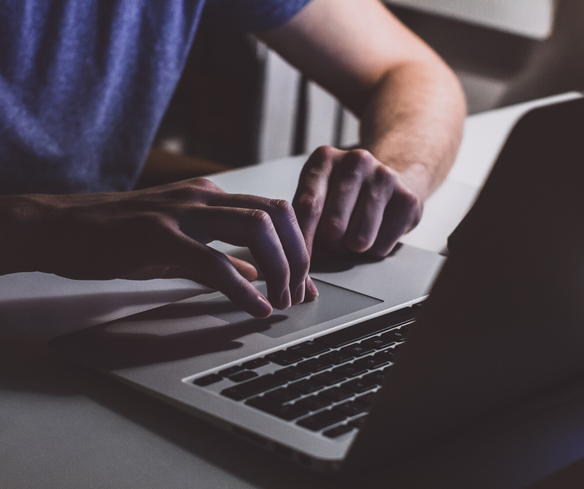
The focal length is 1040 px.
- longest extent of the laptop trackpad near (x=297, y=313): 12.2 centimeters.
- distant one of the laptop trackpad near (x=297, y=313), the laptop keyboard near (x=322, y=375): The laptop trackpad.
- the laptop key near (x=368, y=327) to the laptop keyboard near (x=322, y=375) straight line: 8.5 centimeters.
